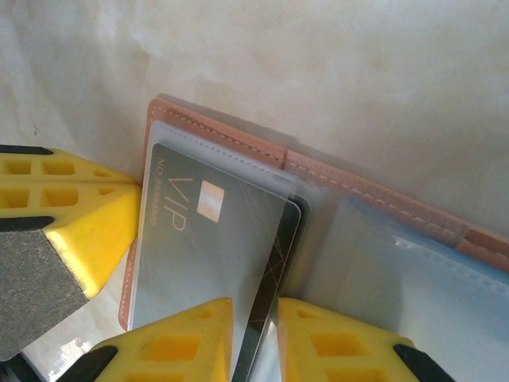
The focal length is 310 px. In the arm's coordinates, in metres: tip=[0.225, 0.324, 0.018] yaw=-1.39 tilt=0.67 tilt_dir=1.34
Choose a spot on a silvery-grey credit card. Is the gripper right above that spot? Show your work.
Silvery-grey credit card: at (207, 247)
Going straight down, the gripper lands at: (256, 312)
Gap right in the image ≈ -0.017 m
Gap up in the image ≈ 0.017 m
Image right, in the arm's axes = (cos(yaw), sin(yaw)) = (cos(-1.39), sin(-1.39)) = (0.180, -0.984)
Image up, in the arm's axes = (-sin(yaw), cos(yaw)) = (0.984, 0.180)
Move = gap right × image right + gap up × image up = -0.017 × (0.180, -0.984) + 0.017 × (0.984, 0.180) = (0.014, 0.020) m
Target = tip + move = (0.225, 0.324) + (0.014, 0.020) = (0.239, 0.344) m
Distance to move = √(0.014² + 0.020²) = 0.024 m
Lined up (within 0.02 m)? 0.024 ≥ 0.02, so no
